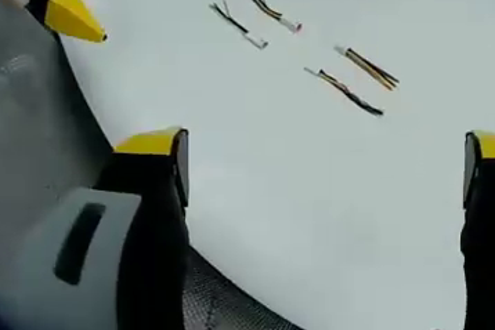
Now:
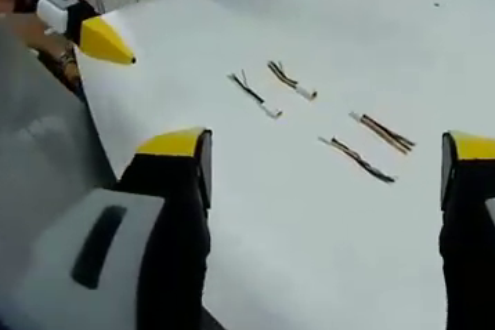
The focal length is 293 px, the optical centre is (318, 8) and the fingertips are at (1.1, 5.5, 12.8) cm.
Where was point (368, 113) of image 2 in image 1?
[353, 48]
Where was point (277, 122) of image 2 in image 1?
[262, 52]
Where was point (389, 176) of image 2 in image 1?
[377, 108]
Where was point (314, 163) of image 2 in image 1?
[300, 93]
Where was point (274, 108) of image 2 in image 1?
[259, 38]
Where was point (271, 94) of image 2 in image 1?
[255, 24]
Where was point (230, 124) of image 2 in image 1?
[213, 54]
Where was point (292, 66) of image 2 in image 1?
[274, 0]
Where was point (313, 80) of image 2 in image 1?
[296, 14]
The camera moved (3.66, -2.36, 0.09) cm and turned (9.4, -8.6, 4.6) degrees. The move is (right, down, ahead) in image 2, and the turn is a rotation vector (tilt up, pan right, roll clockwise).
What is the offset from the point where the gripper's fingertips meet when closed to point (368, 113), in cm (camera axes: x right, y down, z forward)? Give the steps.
In image 1: (353, 48)
Lens distortion: too large to triangulate
Depth ≈ 31.3 cm
Right of the camera ≈ 5.6 cm
Down from the camera ≈ 11.9 cm
Offset = (right, down, depth) − fingertips = (5.6, 11.9, 31.3) − (1.1, 5.5, 12.8) = (4.5, 6.4, 18.5) cm
Between the fingers? no
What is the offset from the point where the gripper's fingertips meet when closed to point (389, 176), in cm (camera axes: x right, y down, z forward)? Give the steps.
In image 1: (377, 108)
Lens distortion: too large to triangulate
Depth ≈ 23.7 cm
Right of the camera ≈ 6.6 cm
Down from the camera ≈ 15.7 cm
Offset = (right, down, depth) − fingertips = (6.6, 15.7, 23.7) − (1.1, 5.5, 12.8) = (5.5, 10.2, 10.9) cm
Between the fingers? no
